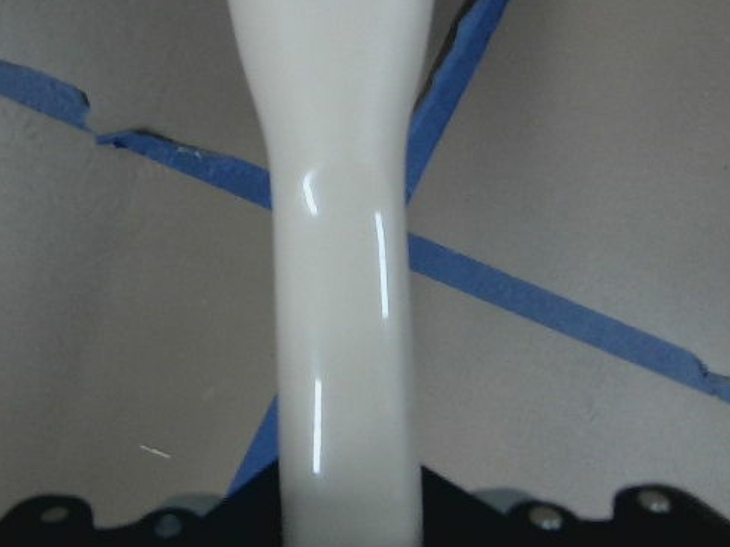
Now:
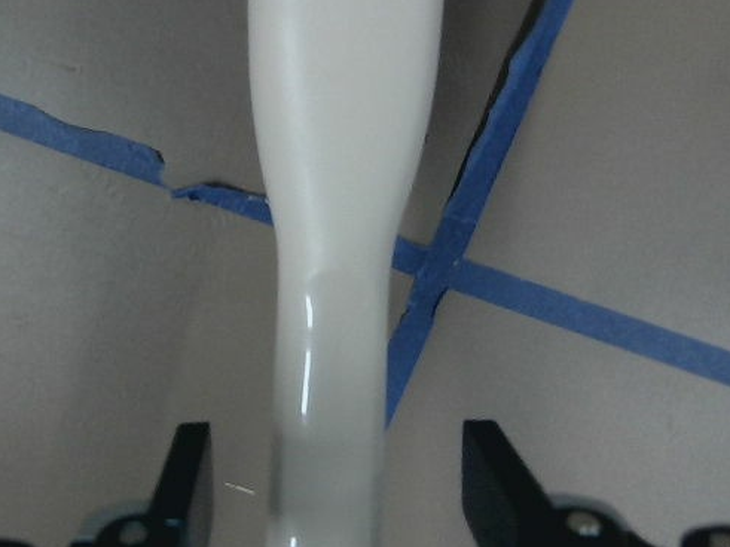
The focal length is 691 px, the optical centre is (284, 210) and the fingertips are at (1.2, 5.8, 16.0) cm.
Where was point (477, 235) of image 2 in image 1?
[413, 204]
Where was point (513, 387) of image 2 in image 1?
[439, 361]
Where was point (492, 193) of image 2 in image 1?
[431, 162]
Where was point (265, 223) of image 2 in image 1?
[194, 177]
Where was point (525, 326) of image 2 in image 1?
[454, 299]
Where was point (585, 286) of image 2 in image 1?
[518, 262]
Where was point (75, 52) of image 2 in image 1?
out of view
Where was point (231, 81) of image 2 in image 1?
[165, 21]
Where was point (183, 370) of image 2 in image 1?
[101, 330]
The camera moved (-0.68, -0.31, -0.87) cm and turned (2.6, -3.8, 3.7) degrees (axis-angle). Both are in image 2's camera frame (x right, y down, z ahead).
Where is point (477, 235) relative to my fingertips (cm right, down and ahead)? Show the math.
Same point in image 1: (413, 204)
Lens distortion: small, but there's too little parallax to triangulate reliably
Depth ≈ 19.4 cm
Right of the camera = (x − centre x) × depth ÷ focal length = (477 − 284) × 19.4 ÷ 691 = 5.4 cm
Down from the camera = (y − centre y) × depth ÷ focal length = (235 − 210) × 19.4 ÷ 691 = 0.7 cm
From the fingertips = (right, down, depth) − fingertips = (5.4, 0.7, 19.4) − (1.2, 5.8, 16.0) = (4.2, -5.1, 3.4) cm
If I closed now, would that point be between the fingertips? no
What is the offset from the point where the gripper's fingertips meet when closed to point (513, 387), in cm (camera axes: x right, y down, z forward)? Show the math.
Same point in image 1: (439, 361)
Lens distortion: small, but there's too little parallax to triangulate reliably
Depth ≈ 20.5 cm
Right of the camera = (x − centre x) × depth ÷ focal length = (513 − 284) × 20.5 ÷ 691 = 6.8 cm
Down from the camera = (y − centre y) × depth ÷ focal length = (387 − 210) × 20.5 ÷ 691 = 5.3 cm
From the fingertips = (right, down, depth) − fingertips = (6.8, 5.3, 20.5) − (1.2, 5.8, 16.0) = (5.6, -0.5, 4.5) cm
If I closed now, would that point be between the fingertips? no
